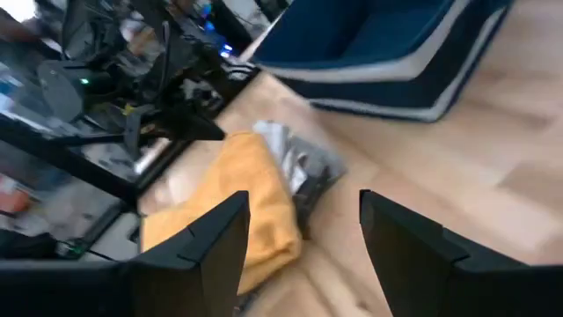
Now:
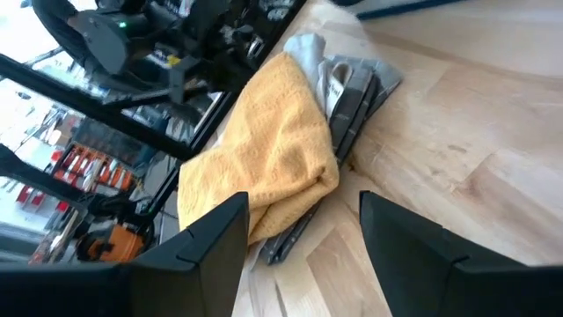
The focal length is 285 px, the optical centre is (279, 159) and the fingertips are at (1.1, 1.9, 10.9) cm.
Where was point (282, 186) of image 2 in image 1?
[254, 253]
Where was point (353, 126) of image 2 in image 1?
[308, 203]
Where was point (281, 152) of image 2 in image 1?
[254, 224]
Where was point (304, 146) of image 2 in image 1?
[276, 222]
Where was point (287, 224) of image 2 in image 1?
[254, 285]
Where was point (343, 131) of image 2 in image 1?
[301, 207]
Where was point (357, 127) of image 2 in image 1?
[311, 204]
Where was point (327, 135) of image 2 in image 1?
[294, 213]
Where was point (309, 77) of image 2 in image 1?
[277, 159]
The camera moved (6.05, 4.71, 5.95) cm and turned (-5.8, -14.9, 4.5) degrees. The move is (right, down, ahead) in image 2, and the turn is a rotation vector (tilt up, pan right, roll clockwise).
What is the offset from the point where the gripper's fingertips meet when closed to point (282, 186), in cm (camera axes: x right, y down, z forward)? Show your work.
Same point in image 1: (254, 253)
Lens distortion: small
With the camera's turn undone = (254, 253) rotated by (5.8, 14.9, -4.5) degrees = (335, 222)
Disparity in x = 335 - 282 = 53 px
Pixels from centre = 335 - 279 = 56 px
Depth = (focal length * move right - pixels from centre * move ahead) / disparity = (285 * 6.05 - 56 * 5.95) / 53 = (1724.25 - 333.2) / 53 = 1391.05 / 53 = 26.2 cm
Right of the camera = (x - centre x) * depth / focal length = (282 - 279) * 26.2 / 285 = 0.3 cm
Down from the camera = (y - centre y) * depth / focal length = (186 - 159) * 26.2 / 285 = 2.5 cm
Offset = (right, down, depth) - fingertips = (0.3, 2.5, 26.2) - (1.1, 1.9, 10.9) = (-0.8, 0.6, 15.3) cm
Is that point where the fingertips would close? no
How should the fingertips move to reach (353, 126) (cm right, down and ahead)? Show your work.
Same point in image 1: (308, 203)
Lens distortion: small
With the camera's turn undone = (308, 203) rotated by (5.8, 14.9, -4.5) degrees = (388, 170)
Disparity in y = 170 - 126 = 44 px
Pixels from centre = 170 - 159 = 11 px
Depth = (focal length * move down - pixels from centre * move ahead) / disparity = (285 * 4.71 - 11 * 5.95) / 44 = (1342.35 - 65.45) / 44 = 1276.9 / 44 = 29.0 cm
Right of the camera = (x - centre x) * depth / focal length = (353 - 279) * 29.0 / 285 = 7.5 cm
Down from the camera = (y - centre y) * depth / focal length = (126 - 159) * 29.0 / 285 = -3.4 cm
Offset = (right, down, depth) - fingertips = (7.5, -3.4, 29.0) - (1.1, 1.9, 10.9) = (6.4, -5.3, 18.1) cm
Is that point where the fingertips would close? no
